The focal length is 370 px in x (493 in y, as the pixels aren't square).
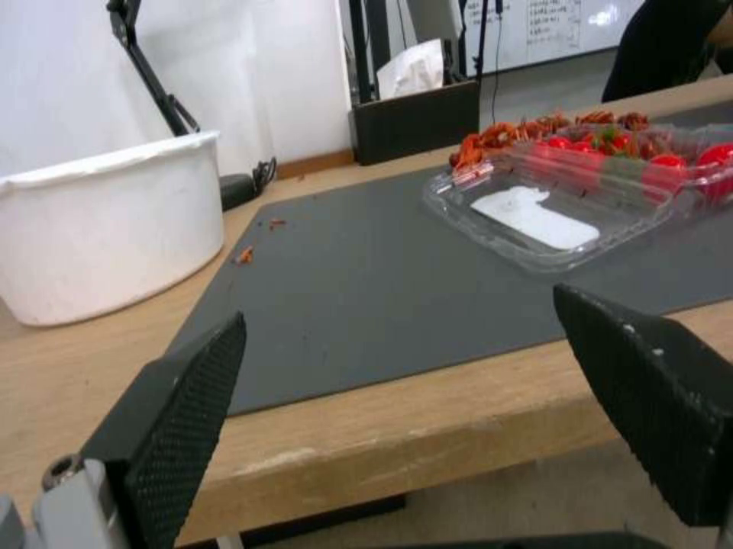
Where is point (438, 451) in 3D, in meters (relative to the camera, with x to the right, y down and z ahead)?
(0.027, 0.048, 0.138)

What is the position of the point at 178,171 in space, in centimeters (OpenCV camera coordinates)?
(-15.4, -6.6, 30.8)

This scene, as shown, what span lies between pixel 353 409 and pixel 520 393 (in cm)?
6.6

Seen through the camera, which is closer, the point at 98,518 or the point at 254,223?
the point at 98,518

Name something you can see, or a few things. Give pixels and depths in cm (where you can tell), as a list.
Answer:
- open clear plastic clamshell [550,206]
- white bowl [99,228]: 27.7 cm

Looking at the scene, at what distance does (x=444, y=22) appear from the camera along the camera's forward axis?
1.250 meters

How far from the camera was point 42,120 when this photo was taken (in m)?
0.682

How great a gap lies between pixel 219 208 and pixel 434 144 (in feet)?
1.343

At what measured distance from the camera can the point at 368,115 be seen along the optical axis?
0.627 meters

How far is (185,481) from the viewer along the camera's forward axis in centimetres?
8.1

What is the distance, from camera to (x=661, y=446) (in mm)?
76

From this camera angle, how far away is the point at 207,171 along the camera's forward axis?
0.343 m

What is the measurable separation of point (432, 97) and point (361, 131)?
0.424 ft

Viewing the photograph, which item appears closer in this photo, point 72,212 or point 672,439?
point 672,439

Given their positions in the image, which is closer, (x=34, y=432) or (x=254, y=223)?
(x=34, y=432)

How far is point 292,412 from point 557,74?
122.68 inches

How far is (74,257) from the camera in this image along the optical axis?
278 millimetres

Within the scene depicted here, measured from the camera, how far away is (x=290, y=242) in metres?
0.361
